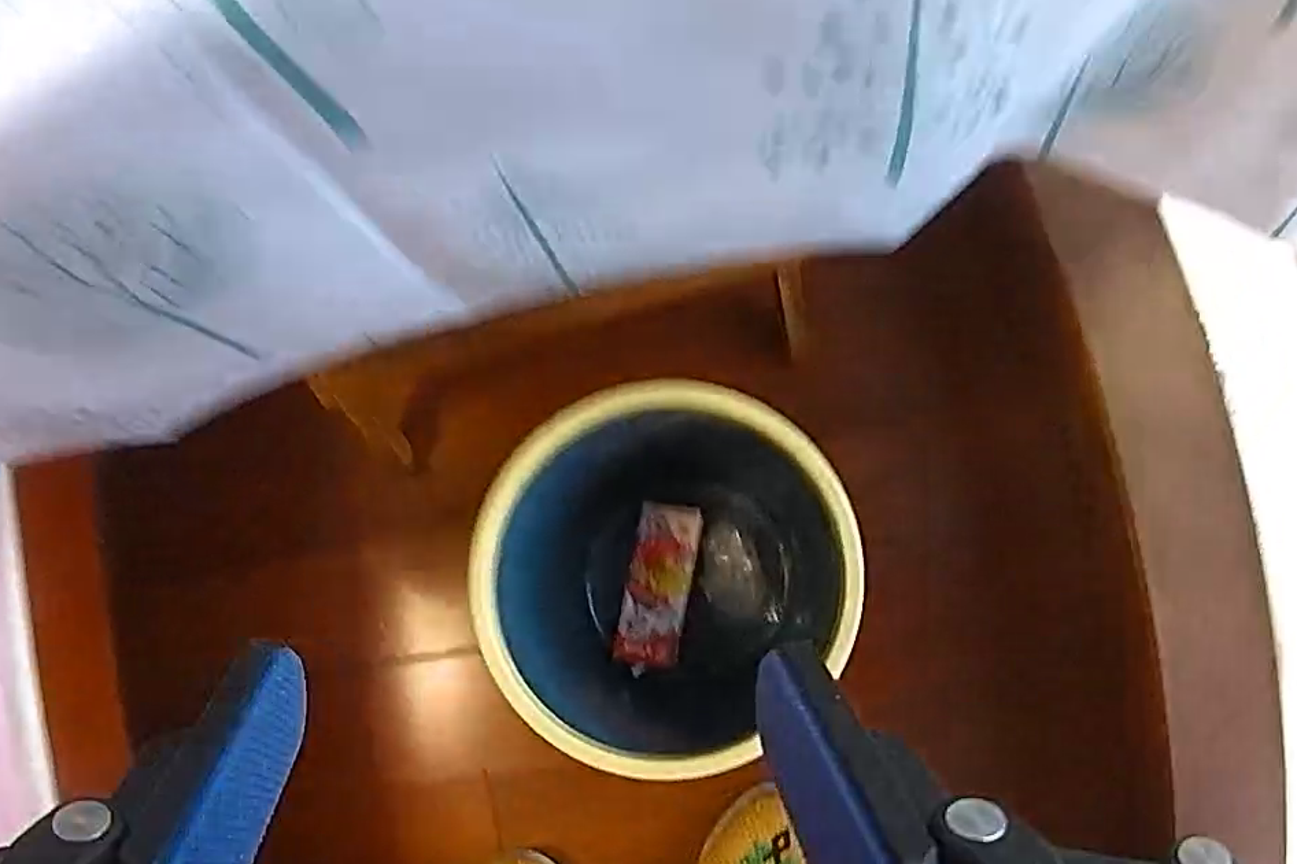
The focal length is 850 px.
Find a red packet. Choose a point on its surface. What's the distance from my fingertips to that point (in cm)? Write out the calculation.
Where the fingertips would meet: pixel (538, 657), depth ≈ 12.9 cm
Red packet: pixel (650, 623), depth ≈ 66.7 cm
Ahead = object depth - fingertip depth = 66.7 - 12.9 = 53.8 cm
Right of the fingertips ≈ 9.5 cm
Down from the fingertips ≈ 12.4 cm
Total distance = √(ahead² + right² + down²) = √(53.8² + 9.5² + 12.4²) = 56.0 cm
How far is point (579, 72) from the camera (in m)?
0.16
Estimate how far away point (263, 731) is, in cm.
9.8
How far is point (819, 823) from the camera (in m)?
0.09
